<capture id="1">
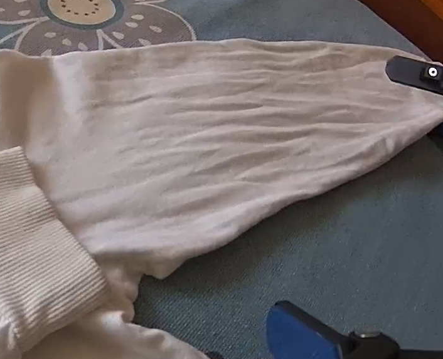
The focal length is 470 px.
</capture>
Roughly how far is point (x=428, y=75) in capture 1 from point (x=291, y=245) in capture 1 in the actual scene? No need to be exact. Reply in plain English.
Best guess: 14 cm.
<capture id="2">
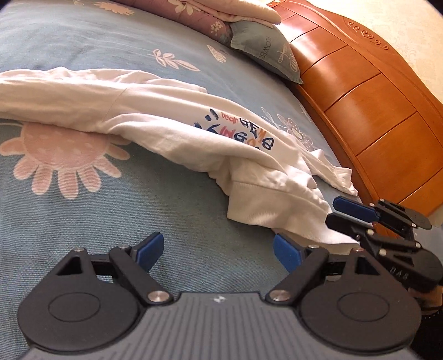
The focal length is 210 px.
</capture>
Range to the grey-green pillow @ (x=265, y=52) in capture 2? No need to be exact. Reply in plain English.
74 cm or so.
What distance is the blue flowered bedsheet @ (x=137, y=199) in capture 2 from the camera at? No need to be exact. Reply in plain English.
Around 17 cm.
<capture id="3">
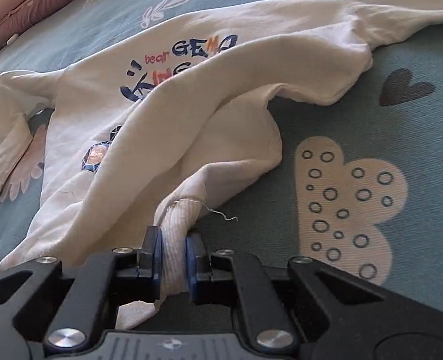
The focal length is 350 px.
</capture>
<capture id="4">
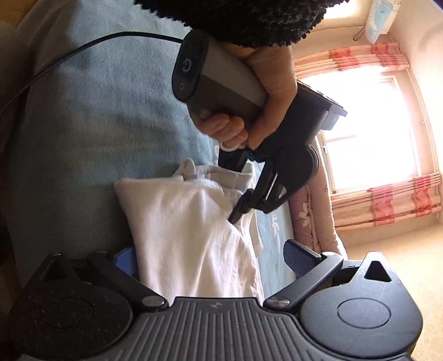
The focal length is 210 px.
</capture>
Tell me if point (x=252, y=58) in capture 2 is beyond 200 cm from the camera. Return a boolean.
false
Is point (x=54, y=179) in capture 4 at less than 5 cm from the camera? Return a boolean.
false
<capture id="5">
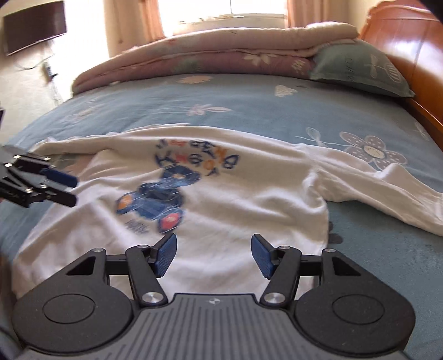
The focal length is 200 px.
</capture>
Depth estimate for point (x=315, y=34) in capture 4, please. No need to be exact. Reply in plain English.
It's roughly 205 cm from the lens.
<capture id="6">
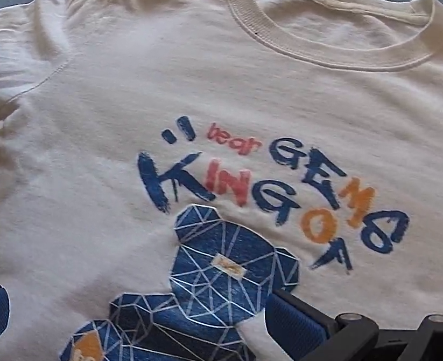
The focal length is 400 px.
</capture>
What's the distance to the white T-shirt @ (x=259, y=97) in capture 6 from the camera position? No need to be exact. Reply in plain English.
Its depth is about 24 cm.
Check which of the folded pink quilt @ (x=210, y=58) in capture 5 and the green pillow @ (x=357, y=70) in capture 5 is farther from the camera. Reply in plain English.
I'd go with the folded pink quilt.
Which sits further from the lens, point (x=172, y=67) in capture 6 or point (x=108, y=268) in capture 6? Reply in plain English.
Probably point (x=172, y=67) in capture 6.
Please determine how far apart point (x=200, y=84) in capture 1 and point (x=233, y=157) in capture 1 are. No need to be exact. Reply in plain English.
approx 6 cm
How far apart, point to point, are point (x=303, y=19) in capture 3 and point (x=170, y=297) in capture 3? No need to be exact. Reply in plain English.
Straight line: 25 cm.
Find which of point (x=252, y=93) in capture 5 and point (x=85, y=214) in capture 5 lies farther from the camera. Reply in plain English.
That would be point (x=252, y=93) in capture 5.
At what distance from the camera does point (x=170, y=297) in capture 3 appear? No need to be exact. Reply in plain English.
It's roughly 19 cm from the lens.
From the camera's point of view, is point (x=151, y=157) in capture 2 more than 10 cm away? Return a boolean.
true
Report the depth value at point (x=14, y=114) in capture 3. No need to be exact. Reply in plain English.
Roughly 46 cm.
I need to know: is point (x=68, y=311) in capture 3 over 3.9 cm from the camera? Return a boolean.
true
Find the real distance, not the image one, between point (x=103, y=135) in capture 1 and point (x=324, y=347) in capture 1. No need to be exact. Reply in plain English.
17 cm or so.
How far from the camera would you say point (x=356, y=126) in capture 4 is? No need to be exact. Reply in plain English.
Around 231 cm.
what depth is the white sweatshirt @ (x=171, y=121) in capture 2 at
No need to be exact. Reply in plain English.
That's 20 cm.
